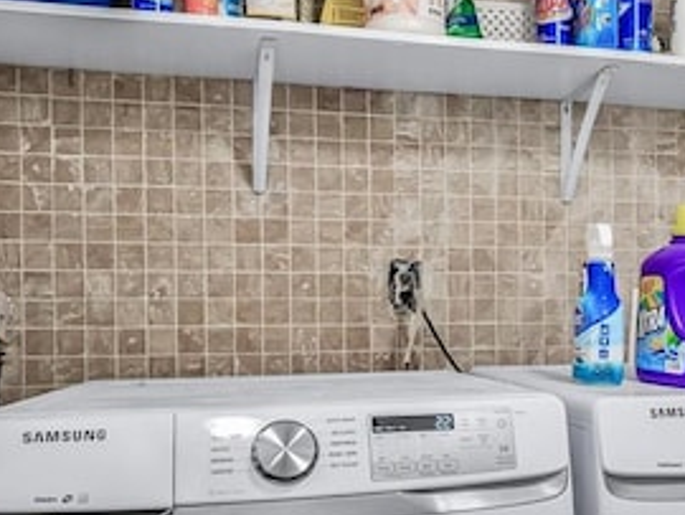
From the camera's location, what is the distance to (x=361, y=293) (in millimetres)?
1885

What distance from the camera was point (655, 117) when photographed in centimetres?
200

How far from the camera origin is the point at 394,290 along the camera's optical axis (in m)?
1.88

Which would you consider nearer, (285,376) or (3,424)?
(3,424)

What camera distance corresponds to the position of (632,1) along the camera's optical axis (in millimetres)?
1718

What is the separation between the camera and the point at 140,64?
5.92 ft

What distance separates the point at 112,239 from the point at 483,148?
803 mm

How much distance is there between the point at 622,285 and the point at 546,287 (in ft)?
0.61

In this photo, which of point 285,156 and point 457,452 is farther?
point 285,156

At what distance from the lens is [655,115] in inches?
78.7

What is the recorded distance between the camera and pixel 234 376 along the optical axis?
181cm

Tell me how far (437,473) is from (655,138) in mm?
1263

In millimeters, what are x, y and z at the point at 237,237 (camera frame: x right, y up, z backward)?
(-209, 37, -1862)

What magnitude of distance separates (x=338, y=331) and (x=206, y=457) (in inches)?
34.4

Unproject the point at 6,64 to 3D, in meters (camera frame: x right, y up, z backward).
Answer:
(-0.63, 0.36, -1.83)

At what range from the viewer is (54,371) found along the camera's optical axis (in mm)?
1791

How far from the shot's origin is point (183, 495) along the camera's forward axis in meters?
1.00

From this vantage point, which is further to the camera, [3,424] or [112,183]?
[112,183]

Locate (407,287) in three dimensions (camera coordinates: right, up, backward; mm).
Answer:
(143, -68, -1872)

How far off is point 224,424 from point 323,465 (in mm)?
124

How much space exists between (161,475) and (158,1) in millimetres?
884
